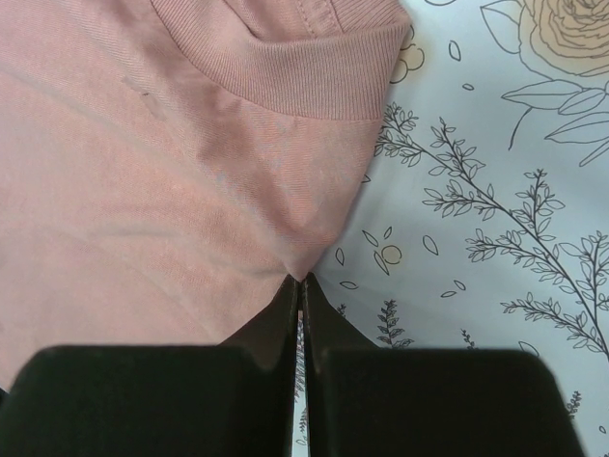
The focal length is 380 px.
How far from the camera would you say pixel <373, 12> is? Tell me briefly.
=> About 0.113 meters from the camera.
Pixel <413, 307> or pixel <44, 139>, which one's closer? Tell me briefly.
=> Looks like pixel <413, 307>.
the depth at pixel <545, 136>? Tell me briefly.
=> Somewhere near 0.110 meters.
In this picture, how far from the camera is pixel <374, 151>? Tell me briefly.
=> Close to 0.128 meters.
